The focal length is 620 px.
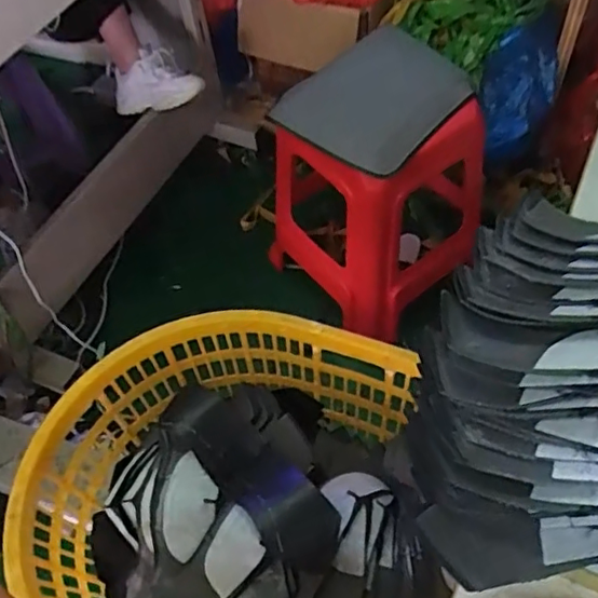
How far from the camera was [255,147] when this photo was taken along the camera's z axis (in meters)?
1.80

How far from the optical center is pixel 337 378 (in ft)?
2.88

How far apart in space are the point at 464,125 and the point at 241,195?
31.50 inches

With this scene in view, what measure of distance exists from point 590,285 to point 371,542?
46.3cm

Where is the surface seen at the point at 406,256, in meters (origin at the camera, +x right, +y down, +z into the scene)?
(0.275, -0.108, 1.576)

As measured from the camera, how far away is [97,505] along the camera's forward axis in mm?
858

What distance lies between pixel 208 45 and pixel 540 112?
90.8 centimetres

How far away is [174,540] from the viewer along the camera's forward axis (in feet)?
2.44

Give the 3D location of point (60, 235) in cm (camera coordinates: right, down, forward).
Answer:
(-52.6, -13.9, 142.7)

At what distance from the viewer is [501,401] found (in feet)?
1.41

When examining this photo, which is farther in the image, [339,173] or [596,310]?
[339,173]

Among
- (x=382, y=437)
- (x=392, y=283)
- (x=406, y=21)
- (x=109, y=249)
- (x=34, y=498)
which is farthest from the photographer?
(x=109, y=249)

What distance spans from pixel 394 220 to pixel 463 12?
0.59m

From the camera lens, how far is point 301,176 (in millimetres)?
1663

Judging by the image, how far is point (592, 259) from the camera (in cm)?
40.9

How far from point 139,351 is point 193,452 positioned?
159mm

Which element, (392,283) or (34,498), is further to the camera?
(392,283)

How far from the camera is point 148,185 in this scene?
166.9 centimetres

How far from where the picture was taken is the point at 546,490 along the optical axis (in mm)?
420

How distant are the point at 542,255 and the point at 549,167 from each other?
1.22 meters

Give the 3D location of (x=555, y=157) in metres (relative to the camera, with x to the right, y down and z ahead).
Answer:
(0.642, -0.355, 1.524)

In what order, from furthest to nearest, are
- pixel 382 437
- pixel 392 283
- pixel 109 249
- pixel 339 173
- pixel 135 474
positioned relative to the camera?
pixel 109 249, pixel 392 283, pixel 339 173, pixel 382 437, pixel 135 474

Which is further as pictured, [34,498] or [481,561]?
[34,498]
